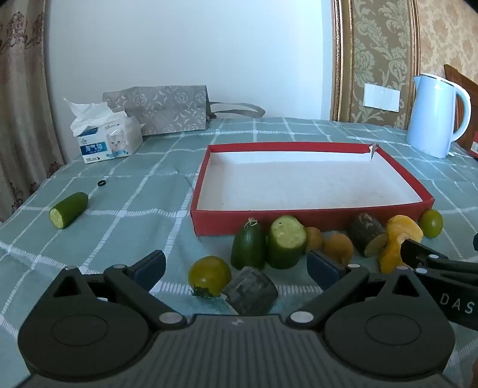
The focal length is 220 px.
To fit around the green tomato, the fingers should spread 3.4 centimetres.
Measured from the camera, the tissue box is 41.1 centimetres away.
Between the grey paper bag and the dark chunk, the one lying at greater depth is the grey paper bag.
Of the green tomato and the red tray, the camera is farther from the red tray.
